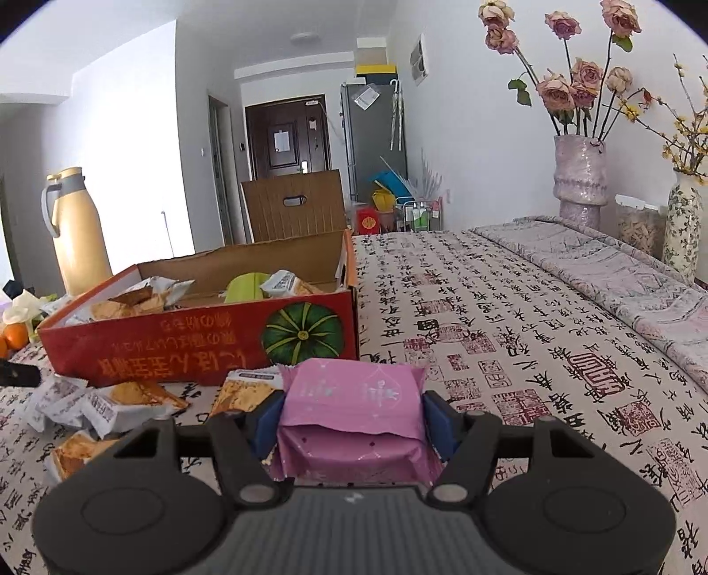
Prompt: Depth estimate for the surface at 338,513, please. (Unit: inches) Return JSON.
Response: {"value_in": 2.0}

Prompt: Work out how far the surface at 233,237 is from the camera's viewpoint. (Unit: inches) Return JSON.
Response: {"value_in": 148.6}

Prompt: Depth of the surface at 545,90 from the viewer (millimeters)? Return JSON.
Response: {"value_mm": 392}

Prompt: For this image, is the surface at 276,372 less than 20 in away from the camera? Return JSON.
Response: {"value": true}

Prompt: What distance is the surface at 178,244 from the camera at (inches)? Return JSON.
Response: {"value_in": 102.0}

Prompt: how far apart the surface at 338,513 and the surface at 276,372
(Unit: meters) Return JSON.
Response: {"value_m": 0.168}

